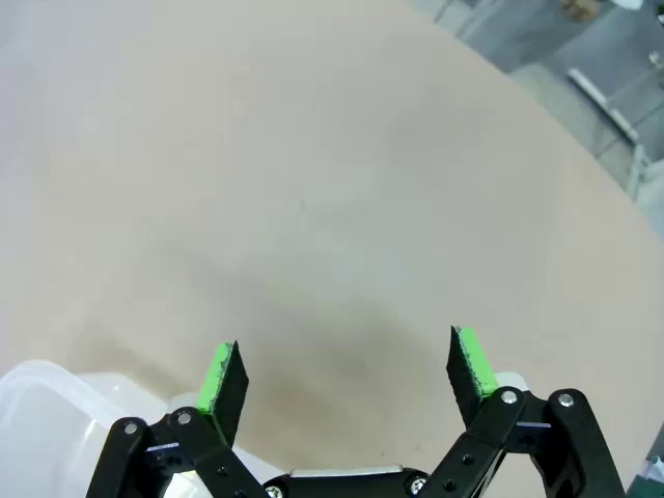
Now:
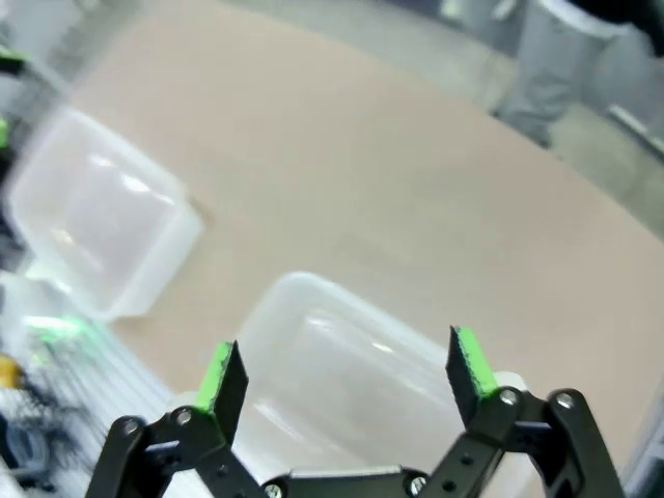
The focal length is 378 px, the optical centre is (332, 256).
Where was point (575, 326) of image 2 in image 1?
hidden
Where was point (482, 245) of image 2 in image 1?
[444, 270]
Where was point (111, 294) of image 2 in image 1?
out of view
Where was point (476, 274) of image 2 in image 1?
[429, 325]
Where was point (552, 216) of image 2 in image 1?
[560, 220]
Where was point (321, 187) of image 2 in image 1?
[147, 148]
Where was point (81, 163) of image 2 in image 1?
out of view
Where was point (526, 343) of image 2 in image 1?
hidden
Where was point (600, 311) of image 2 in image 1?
[608, 374]
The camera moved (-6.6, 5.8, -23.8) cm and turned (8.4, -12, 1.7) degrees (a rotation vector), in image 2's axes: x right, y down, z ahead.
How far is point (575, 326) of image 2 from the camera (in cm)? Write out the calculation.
Match in image 1: hidden, so can't triangulate
Depth ≈ 43.2 cm
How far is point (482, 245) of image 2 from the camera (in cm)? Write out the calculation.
Match in image 1: (444, 270)
Lens distortion: too large to triangulate
Depth ≈ 47.5 cm
